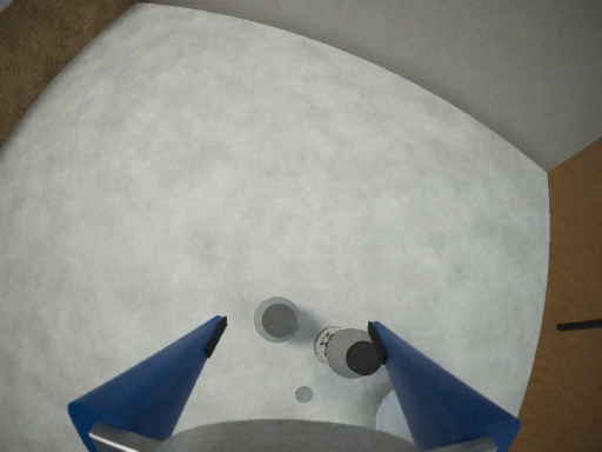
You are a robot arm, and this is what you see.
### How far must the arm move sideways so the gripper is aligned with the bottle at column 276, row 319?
1.9 centimetres to the left

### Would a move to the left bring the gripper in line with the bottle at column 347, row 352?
nope

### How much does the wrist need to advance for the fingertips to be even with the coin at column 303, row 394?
roughly 14.7 centimetres

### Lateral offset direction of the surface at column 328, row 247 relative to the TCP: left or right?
right

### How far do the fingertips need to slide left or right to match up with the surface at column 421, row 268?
16.9 centimetres to the right

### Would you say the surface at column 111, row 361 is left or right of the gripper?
left

